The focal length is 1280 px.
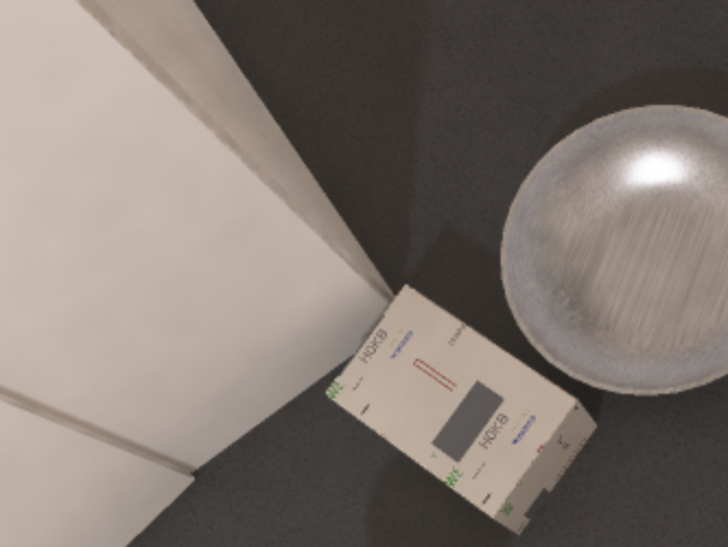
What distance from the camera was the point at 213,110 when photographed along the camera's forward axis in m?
0.586

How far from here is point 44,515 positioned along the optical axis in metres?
0.716

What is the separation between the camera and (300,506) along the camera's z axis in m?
0.772

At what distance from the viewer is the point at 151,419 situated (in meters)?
0.725

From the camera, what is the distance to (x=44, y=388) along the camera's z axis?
0.646 metres

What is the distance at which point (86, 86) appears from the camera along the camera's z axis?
501 mm

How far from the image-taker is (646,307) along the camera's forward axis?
0.735 metres

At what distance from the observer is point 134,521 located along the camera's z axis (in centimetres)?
78.6

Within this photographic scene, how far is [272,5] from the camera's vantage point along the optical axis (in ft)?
2.967
